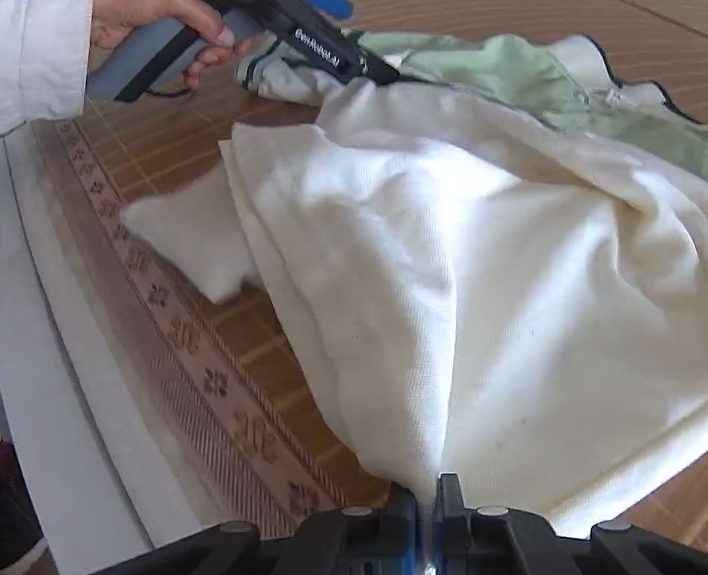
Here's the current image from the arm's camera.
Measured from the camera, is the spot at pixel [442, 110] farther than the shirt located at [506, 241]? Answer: Yes.
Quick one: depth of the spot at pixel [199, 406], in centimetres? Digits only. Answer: 19.0
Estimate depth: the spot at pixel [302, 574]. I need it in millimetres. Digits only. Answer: 69
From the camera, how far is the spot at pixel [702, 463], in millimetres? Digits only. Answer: 149
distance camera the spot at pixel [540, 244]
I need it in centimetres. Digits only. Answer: 20.1
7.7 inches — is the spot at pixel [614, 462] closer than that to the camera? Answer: Yes.
